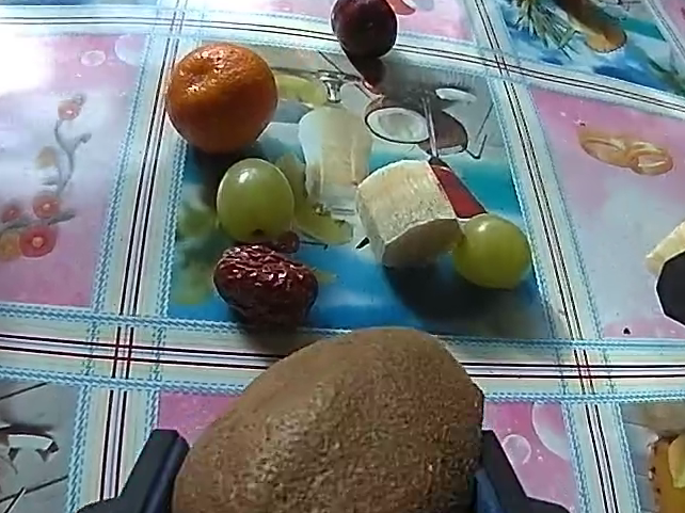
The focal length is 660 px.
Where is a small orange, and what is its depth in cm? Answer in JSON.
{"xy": [221, 94], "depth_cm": 19.9}
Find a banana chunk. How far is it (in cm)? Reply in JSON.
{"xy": [404, 210], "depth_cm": 19.4}
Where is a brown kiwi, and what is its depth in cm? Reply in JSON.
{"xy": [321, 498], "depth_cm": 9.1}
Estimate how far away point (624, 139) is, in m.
0.276
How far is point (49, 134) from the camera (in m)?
0.213
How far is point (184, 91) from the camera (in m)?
0.201
